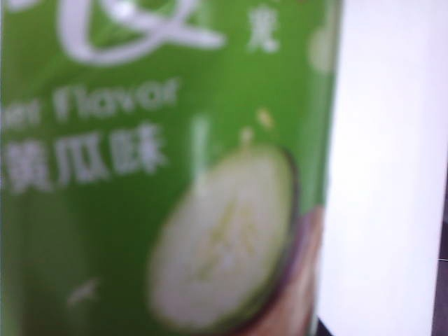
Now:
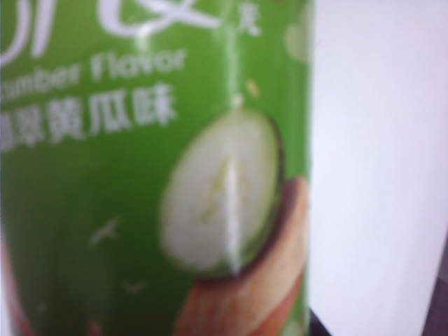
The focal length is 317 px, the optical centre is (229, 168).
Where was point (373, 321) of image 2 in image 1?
[391, 276]
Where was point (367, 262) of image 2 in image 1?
[378, 231]
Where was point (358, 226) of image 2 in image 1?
[365, 205]
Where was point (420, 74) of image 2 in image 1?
[397, 93]
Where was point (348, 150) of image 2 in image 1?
[348, 153]
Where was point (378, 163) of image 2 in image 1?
[374, 159]
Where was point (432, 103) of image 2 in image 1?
[411, 111]
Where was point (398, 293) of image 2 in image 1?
[409, 254]
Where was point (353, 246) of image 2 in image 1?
[364, 219]
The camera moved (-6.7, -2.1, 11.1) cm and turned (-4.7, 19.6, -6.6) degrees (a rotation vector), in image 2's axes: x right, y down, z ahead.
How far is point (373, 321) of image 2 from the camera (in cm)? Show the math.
In image 1: (391, 276)
Lens distortion: small
Without the rotation = (391, 276) rotated by (4.7, -19.6, 6.6) degrees = (258, 249)
Disparity in x = 258 - 373 = -115 px
Pixels from centre = 258 - 229 = 29 px
Depth = (focal length * move right - pixels from centre * move ahead) / disparity = (317 * (-6.7) - 29 * 11.1) / (-115) = (-2123.9 - 321.9) / (-115) = -2445.8 / (-115) = 21.3 cm
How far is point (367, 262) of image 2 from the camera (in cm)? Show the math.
In image 1: (378, 231)
Lens distortion: small
Without the rotation = (378, 231) rotated by (4.7, -19.6, 6.6) degrees = (253, 209)
Disparity in x = 253 - 367 = -114 px
Pixels from centre = 253 - 229 = 24 px
Depth = (focal length * move right - pixels from centre * move ahead) / disparity = (317 * (-6.7) - 24 * 11.1) / (-114) = (-2123.9 - 266.4) / (-114) = -2390.3 / (-114) = 21.0 cm
